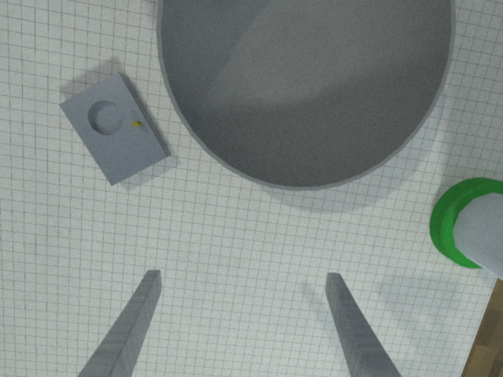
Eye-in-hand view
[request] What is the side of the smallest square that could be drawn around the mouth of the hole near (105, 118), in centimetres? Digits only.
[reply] 3
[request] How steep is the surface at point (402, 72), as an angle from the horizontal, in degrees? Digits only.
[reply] 56
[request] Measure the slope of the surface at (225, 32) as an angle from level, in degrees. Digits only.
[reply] 37
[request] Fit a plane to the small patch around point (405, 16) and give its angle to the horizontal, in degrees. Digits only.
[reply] 56
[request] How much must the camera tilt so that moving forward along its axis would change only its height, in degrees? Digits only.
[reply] 14
